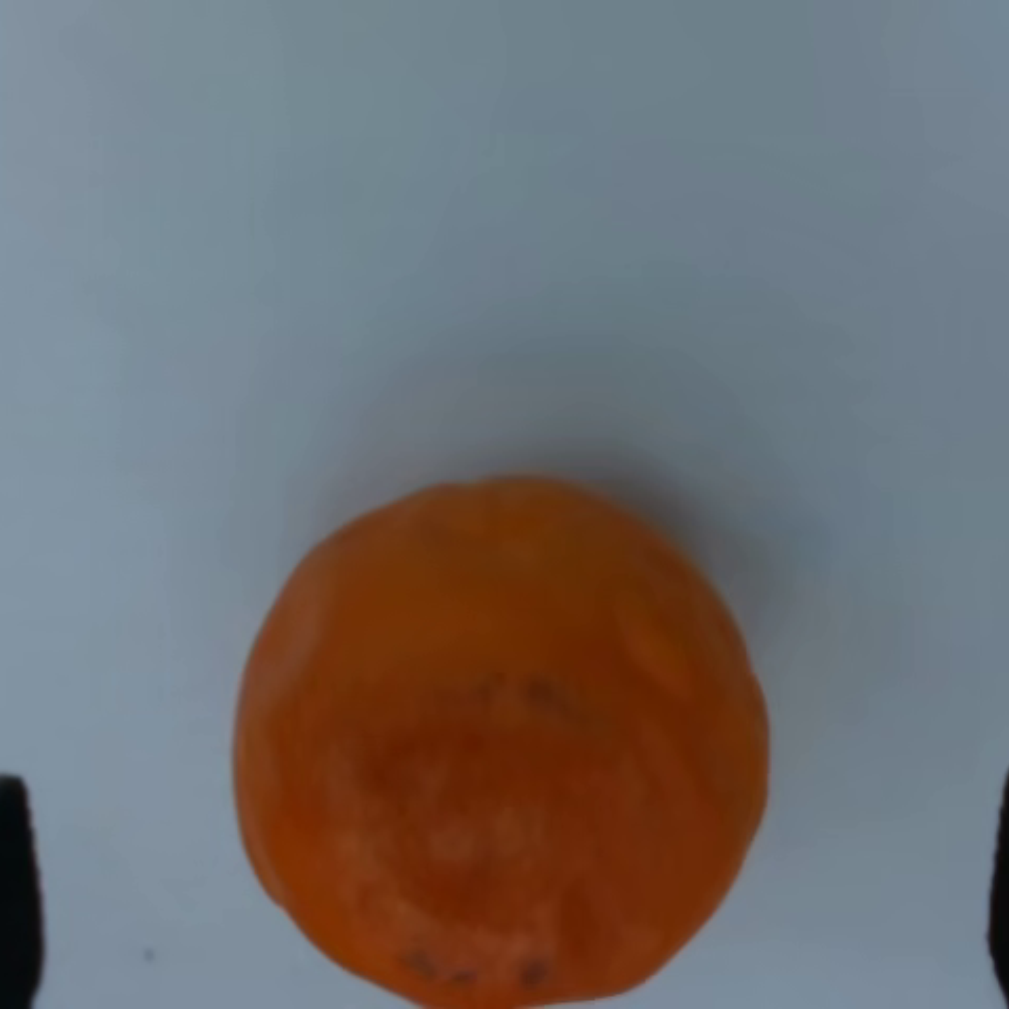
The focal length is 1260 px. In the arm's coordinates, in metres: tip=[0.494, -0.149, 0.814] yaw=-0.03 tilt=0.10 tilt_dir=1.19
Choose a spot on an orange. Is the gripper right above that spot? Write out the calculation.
Orange: at (503, 738)
Going straight down, the gripper lands at: (497, 663)
Gap right in the image ≈ 0.001 m
Gap up in the image ≈ -0.008 m
Image right, in the arm's axes = (cos(yaw), sin(yaw)) = (cos(-0.03), sin(-0.03)) = (1.000, -0.030)
Image up, in the arm's axes = (-sin(yaw), cos(yaw)) = (0.030, 1.000)
Move = gap right × image right + gap up × image up = 0.001 × (1.000, -0.030) + (-0.008) × (0.030, 1.000) = (0.001, -0.008) m
New position = tip + move = (0.494, -0.149) + (0.001, -0.008) = (0.495, -0.157) m
Length of the move = √(0.001² + (-0.008)²) = 0.008 m
Lined up (within 0.02 m)? 0.008 < 0.02, so yes
